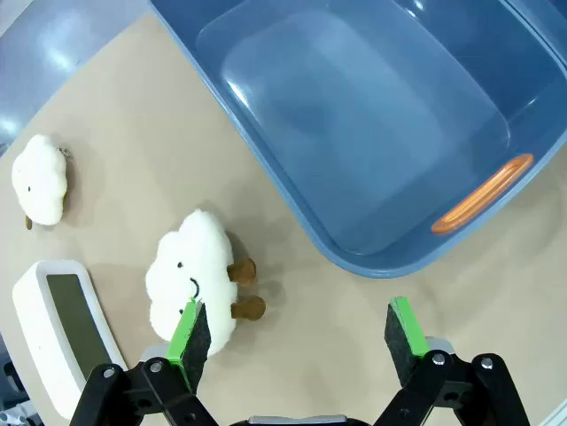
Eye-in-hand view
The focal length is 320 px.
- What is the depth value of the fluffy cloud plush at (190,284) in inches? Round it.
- 8 inches.
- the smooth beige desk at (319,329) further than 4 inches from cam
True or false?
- True.
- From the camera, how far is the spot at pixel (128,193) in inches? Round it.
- 11 inches.
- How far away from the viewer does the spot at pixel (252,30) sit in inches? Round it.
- 10 inches.
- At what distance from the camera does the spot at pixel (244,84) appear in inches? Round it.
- 10 inches.
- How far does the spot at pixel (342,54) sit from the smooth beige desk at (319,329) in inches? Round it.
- 9 inches.
